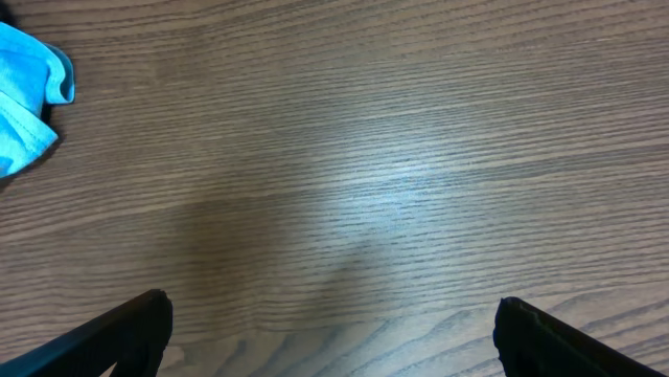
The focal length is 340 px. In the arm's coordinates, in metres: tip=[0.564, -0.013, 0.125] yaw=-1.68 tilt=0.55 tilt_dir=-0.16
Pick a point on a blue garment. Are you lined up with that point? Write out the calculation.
Blue garment: at (36, 66)
Where the gripper would land: (327, 259)
Gap right in the picture: about -0.180 m
Gap up in the picture: about 0.116 m
Picture right, in the arm's axes = (cos(yaw), sin(yaw)) = (cos(-1.68), sin(-1.68)) = (-0.109, -0.994)
Picture up, in the arm's axes = (-sin(yaw), cos(yaw)) = (0.994, -0.109)
Move = gap right * picture right + gap up * picture up = -0.180 * (-0.109, -0.994) + 0.116 * (0.994, -0.109) = (0.135, 0.166) m
Target = tip + move = (0.564, -0.013) + (0.135, 0.166) = (0.699, 0.153) m
Length of the move = sqrt(0.135^2 + 0.166^2) = 0.214 m
Lined up (within 0.02 m)? 0.214 >= 0.02, so no
